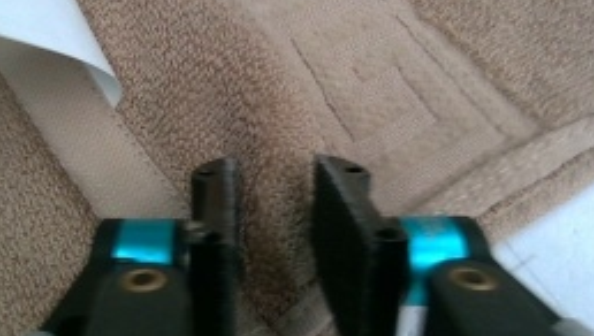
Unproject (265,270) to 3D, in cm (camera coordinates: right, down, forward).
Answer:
(-0.6, 2.1, 10.0)

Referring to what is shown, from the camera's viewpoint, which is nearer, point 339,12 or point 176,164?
point 176,164

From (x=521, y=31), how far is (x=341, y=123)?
0.062 meters

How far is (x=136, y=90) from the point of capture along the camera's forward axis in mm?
131

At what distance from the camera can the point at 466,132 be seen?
4.97 inches

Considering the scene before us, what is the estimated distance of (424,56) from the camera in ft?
0.474

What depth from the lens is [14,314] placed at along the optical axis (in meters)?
0.091

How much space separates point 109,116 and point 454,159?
3.39 inches

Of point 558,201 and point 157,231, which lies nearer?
point 157,231

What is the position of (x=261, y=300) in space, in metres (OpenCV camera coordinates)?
(-0.007, 0.026, 0.097)

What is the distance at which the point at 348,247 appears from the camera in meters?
0.084

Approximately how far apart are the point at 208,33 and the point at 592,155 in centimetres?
9.5

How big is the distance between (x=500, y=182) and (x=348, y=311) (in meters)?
0.051

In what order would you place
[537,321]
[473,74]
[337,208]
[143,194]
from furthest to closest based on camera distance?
1. [473,74]
2. [143,194]
3. [337,208]
4. [537,321]

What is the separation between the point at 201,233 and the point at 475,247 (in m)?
0.042

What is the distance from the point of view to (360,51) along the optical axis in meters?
0.144

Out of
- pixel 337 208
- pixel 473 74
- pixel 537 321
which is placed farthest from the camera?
pixel 473 74

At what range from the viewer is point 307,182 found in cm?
11.1

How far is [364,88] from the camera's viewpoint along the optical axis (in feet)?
0.443

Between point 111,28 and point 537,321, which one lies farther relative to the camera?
point 111,28

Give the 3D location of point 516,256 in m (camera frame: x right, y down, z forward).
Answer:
(0.045, 0.019, 0.112)

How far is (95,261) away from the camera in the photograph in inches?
2.90
